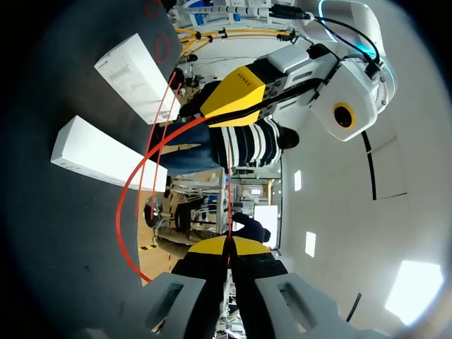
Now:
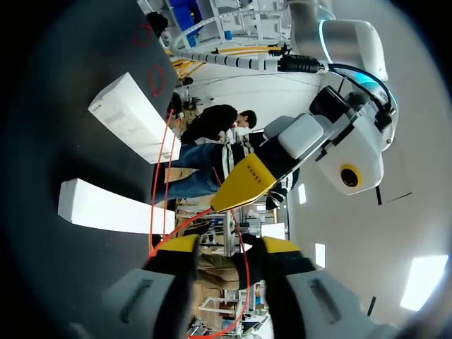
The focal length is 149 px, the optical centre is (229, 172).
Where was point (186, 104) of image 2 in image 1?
[188, 80]
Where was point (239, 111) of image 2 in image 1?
hidden
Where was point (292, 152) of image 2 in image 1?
[279, 66]
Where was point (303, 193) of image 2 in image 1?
[299, 180]
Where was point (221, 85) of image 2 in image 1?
[226, 64]
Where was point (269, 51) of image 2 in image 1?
[277, 36]
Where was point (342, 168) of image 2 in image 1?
[336, 106]
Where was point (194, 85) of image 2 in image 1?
[198, 63]
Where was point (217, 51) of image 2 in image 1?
[224, 31]
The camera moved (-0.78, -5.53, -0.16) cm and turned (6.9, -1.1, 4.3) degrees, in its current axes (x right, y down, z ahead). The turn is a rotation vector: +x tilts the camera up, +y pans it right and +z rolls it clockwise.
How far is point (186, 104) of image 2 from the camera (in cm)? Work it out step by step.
Match in image 1: (188, 80)
Lens distortion: too large to triangulate
Depth ≈ 205.5 cm
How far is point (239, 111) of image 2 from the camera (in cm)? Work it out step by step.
Match in image 1: hidden, so can't triangulate
Depth ≈ 308.5 cm
